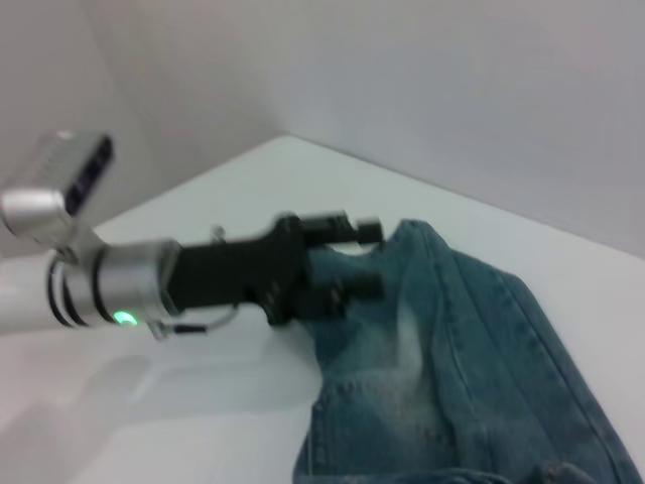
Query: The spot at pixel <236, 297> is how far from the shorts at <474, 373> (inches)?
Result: ~7in
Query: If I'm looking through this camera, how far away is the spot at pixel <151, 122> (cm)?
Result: ~140cm
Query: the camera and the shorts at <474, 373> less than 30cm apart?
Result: nope
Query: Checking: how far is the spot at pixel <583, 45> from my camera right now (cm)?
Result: ~46cm
